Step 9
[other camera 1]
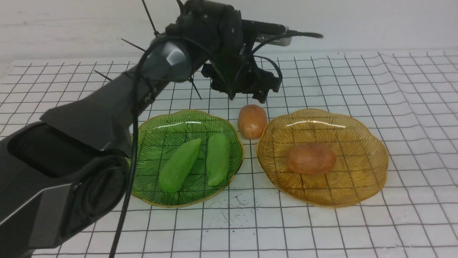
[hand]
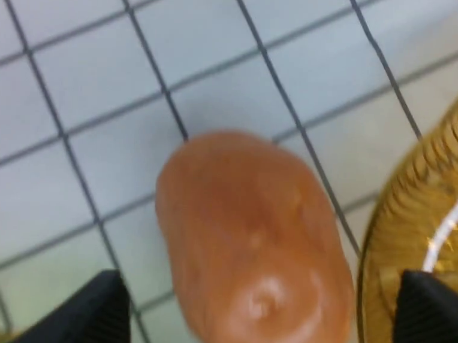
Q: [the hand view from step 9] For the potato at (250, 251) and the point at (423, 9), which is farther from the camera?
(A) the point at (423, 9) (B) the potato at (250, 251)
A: A
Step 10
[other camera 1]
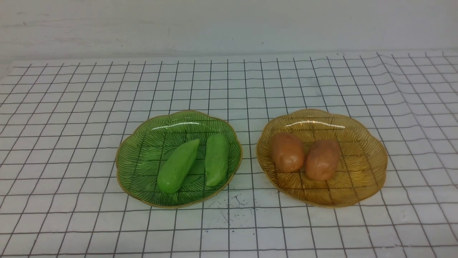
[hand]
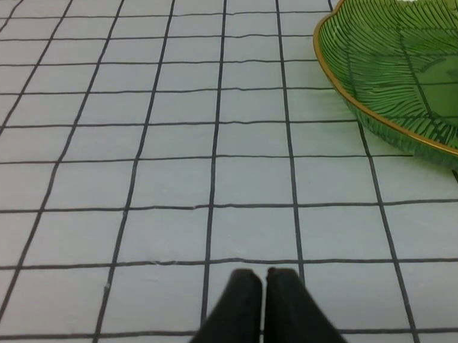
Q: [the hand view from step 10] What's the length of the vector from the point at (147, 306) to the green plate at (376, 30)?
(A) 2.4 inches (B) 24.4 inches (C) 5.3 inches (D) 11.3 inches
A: D
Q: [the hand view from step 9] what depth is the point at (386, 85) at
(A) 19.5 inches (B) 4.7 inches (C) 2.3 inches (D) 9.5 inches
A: D
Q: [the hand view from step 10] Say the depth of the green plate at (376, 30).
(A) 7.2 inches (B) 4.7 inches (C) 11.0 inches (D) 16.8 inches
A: D
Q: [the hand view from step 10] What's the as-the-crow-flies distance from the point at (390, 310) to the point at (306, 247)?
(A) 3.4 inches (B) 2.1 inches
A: B
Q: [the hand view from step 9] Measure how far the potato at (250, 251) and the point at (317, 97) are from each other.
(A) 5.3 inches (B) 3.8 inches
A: B
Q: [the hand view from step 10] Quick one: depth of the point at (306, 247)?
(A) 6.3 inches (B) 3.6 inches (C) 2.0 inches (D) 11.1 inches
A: D
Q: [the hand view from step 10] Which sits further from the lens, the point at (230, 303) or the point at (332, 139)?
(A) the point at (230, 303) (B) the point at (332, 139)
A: B
